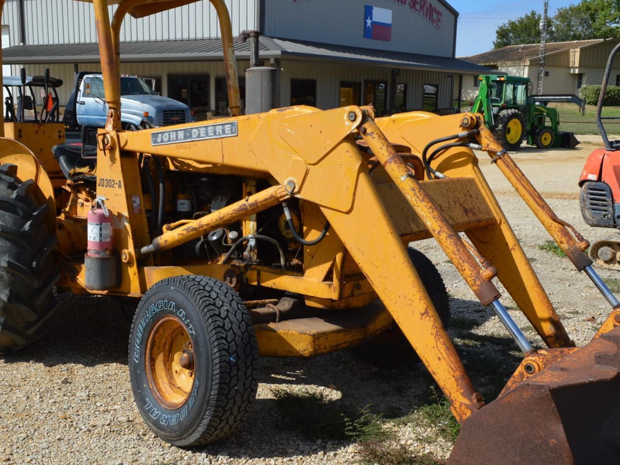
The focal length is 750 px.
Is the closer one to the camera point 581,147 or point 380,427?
point 380,427

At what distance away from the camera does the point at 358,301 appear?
442 cm

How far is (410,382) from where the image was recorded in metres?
5.09

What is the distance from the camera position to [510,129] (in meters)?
24.7

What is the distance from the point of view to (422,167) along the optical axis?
185 inches

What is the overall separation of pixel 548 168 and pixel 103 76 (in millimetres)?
16956

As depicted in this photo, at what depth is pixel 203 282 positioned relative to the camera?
4.06 m

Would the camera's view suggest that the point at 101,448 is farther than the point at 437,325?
Yes

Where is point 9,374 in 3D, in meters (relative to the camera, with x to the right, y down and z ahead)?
(-2.05, 0.97, 5.00)

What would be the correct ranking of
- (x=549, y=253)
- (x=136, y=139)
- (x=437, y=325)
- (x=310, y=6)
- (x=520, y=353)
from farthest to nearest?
(x=310, y=6)
(x=549, y=253)
(x=520, y=353)
(x=136, y=139)
(x=437, y=325)

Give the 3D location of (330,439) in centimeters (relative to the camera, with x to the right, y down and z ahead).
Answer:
(11, 116, 417)

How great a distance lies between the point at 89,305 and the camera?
6.62m

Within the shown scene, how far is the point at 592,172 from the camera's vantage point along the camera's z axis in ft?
32.2

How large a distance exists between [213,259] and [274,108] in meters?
1.11

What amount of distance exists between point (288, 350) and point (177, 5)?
3154 millimetres

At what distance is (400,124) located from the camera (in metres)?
4.83

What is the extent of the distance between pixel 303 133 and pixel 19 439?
230 centimetres

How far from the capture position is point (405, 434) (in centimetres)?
427

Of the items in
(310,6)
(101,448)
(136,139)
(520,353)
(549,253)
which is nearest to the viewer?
(101,448)

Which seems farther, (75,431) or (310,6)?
(310,6)

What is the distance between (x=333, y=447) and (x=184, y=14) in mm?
20541

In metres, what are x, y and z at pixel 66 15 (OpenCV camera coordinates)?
(-8.03, -7.15, 24.59)

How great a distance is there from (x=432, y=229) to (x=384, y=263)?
1.07 feet
